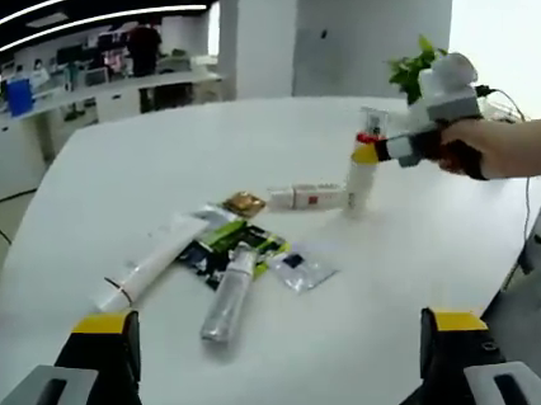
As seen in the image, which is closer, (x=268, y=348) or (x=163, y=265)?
(x=268, y=348)

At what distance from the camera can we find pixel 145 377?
184 millimetres

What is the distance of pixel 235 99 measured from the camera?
2743mm

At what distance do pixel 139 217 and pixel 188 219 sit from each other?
95 mm

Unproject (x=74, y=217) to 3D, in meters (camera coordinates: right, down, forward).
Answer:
(-0.341, 0.028, 0.376)

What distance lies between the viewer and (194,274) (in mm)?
298

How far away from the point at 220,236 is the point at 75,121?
4768 mm

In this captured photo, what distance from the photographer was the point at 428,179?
53.4 centimetres

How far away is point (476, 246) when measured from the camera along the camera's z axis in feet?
1.10

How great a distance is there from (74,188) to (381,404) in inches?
24.42

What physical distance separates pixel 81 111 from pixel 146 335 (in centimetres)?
522.7

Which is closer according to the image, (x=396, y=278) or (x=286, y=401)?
(x=286, y=401)

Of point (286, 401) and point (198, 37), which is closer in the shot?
point (286, 401)

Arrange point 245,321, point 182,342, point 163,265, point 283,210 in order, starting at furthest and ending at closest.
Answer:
point 283,210 > point 163,265 > point 245,321 > point 182,342

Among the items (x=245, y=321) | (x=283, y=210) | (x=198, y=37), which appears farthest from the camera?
(x=198, y=37)

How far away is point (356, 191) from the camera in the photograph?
388 millimetres

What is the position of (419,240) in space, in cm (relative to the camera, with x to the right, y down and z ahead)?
(22.3, 5.8, 35.6)

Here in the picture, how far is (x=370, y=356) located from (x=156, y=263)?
0.807 feet

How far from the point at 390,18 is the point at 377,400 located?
9.868 ft

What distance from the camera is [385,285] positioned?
0.29 m

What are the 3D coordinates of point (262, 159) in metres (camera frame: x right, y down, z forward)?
(-0.018, -0.095, 0.586)

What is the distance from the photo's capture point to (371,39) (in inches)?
93.10

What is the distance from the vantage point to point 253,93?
2.78 m
